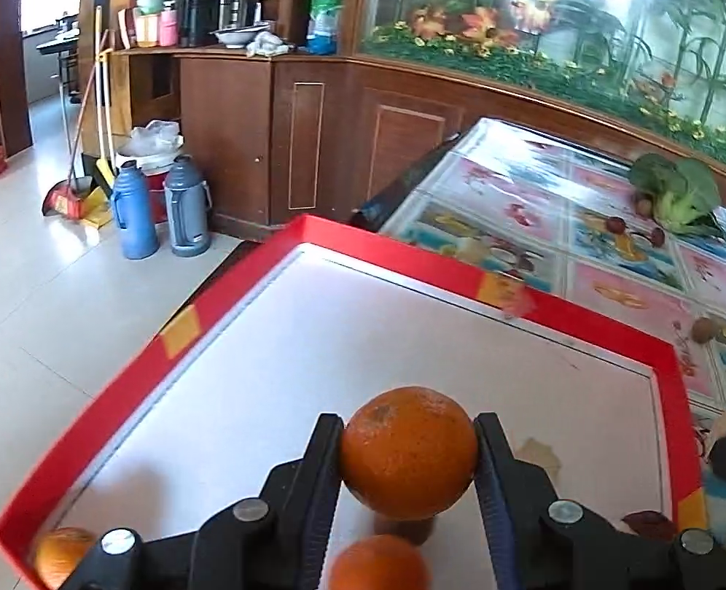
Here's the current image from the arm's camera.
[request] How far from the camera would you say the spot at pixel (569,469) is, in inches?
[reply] around 7.4 inches
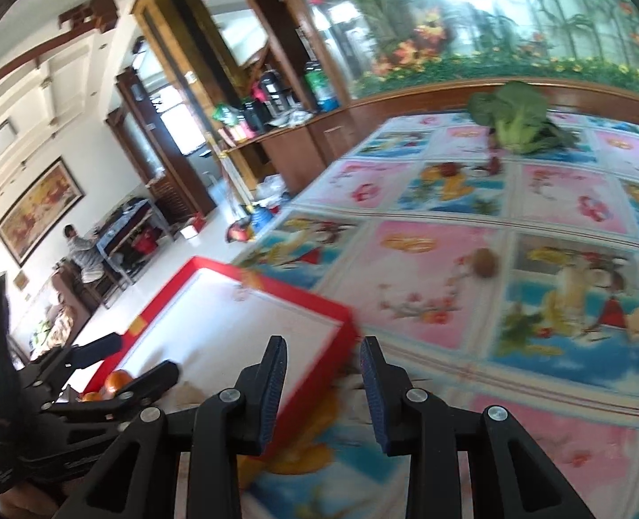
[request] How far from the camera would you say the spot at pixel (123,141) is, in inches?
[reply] around 133.1 inches
